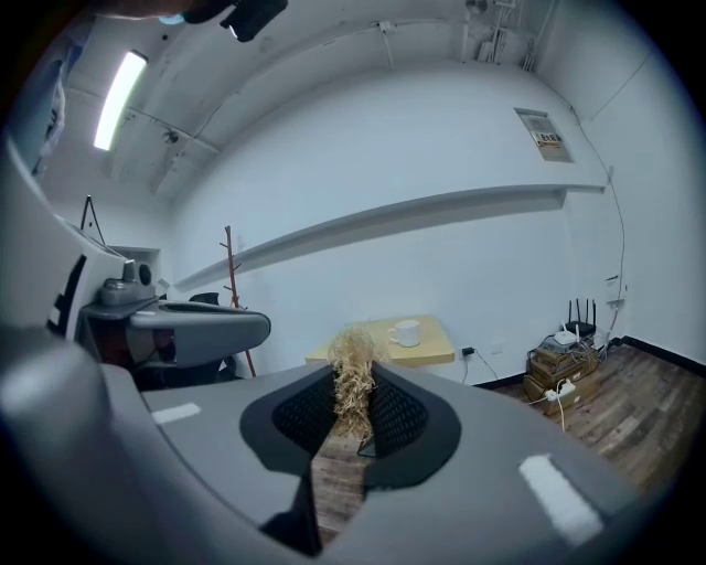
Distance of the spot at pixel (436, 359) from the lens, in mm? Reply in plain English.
The spot at pixel (436, 359) is at a depth of 506 millimeters.
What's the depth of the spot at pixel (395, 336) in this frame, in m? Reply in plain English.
The spot at pixel (395, 336) lies at roughly 0.68 meters from the camera.
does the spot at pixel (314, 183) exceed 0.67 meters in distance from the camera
yes
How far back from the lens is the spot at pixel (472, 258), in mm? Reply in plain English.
The distance between the lens and the spot at pixel (472, 258) is 968 millimeters.
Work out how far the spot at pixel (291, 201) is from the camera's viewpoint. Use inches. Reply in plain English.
The distance between the lens and the spot at pixel (291, 201) is 45 inches.
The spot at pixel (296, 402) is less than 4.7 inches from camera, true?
yes
